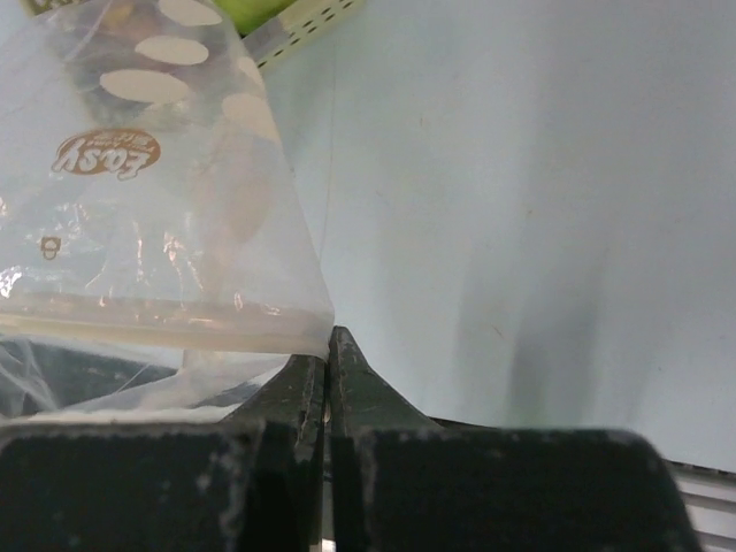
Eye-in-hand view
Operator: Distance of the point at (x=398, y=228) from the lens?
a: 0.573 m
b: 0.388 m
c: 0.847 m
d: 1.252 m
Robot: b: 0.388 m
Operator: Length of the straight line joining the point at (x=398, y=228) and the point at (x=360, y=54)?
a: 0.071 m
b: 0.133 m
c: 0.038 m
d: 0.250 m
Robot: b: 0.133 m
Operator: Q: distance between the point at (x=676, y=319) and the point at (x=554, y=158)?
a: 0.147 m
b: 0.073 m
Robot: a: 0.147 m
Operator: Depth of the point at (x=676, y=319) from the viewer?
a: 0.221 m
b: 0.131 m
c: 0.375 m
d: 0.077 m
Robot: c: 0.375 m
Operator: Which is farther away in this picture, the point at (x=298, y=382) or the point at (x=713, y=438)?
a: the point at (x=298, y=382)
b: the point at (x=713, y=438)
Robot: b: the point at (x=713, y=438)
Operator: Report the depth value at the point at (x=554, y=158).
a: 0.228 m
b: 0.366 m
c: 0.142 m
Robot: b: 0.366 m
